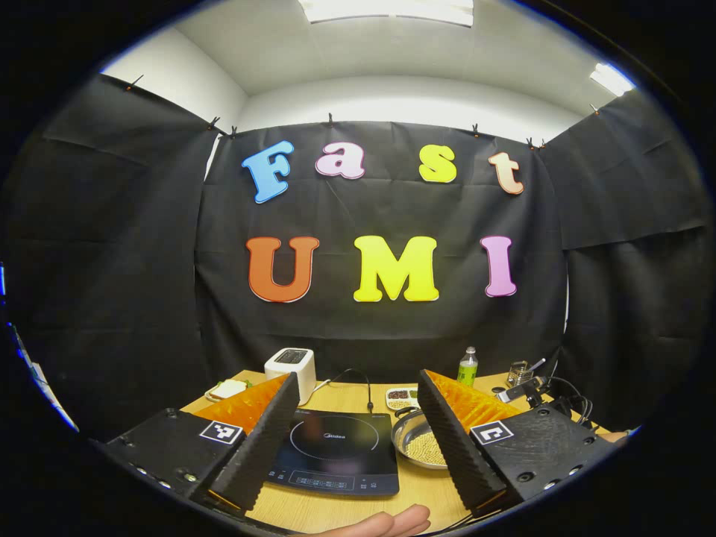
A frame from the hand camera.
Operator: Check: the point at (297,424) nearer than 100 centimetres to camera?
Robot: yes
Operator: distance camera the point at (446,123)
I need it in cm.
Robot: Close to 108.3 centimetres.
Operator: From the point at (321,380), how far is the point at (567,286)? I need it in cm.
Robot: Roughly 122.4 centimetres.
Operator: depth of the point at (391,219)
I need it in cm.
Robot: I'd estimate 98.9 centimetres.
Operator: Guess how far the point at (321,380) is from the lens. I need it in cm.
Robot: The camera is 89.1 centimetres from the point at (321,380).
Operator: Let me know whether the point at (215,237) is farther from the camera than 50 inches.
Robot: no
